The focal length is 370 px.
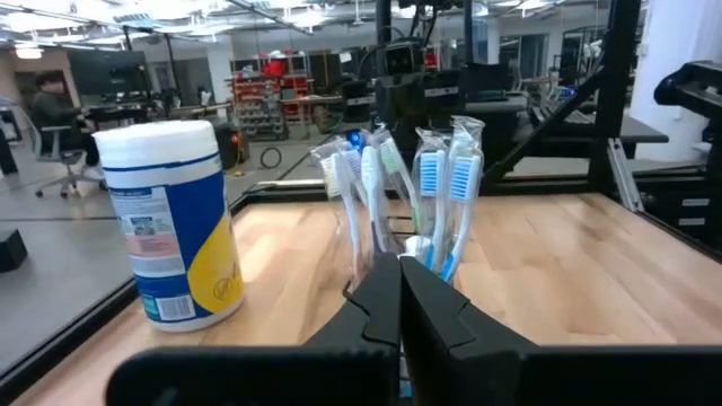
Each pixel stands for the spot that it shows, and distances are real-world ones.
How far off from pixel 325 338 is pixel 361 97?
1.831 feet

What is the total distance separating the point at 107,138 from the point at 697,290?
62.4 centimetres

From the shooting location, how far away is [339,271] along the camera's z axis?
0.496 m

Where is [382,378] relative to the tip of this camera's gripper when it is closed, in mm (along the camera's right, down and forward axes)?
(-8, -2, -74)

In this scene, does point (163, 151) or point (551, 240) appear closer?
point (163, 151)

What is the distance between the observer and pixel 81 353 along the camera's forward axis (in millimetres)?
372

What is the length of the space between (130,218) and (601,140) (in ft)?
2.481

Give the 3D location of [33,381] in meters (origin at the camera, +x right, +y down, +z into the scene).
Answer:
(-0.308, 0.163, 0.337)

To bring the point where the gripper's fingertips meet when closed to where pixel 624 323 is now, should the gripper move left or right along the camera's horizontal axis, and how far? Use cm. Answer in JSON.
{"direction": "right", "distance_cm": 24.9}

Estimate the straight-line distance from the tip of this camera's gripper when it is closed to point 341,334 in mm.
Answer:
50

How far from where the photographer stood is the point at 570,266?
464 millimetres

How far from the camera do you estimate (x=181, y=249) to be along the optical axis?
366 millimetres

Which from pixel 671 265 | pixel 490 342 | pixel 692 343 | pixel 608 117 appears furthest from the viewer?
pixel 608 117

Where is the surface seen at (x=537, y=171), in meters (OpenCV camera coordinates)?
(0.379, -0.075, 0.795)

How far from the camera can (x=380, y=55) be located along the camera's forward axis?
1.894 ft

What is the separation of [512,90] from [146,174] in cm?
114.7

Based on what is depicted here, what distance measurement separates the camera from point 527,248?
0.517m

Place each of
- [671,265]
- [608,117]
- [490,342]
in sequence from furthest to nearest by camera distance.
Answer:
[608,117] > [671,265] > [490,342]

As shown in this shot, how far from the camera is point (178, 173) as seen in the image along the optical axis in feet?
1.134

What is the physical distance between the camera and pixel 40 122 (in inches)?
129.51

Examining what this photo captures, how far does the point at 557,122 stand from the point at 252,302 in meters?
0.631

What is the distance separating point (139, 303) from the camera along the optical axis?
0.450 meters

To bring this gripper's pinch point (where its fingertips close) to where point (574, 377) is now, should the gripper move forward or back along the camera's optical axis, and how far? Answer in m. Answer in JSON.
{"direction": "back", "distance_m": 0.074}

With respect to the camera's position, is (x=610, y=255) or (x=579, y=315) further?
(x=610, y=255)

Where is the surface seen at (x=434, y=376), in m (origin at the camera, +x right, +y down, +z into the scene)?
(0.013, 0.032, 0.069)

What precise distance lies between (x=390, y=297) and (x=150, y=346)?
39.3cm
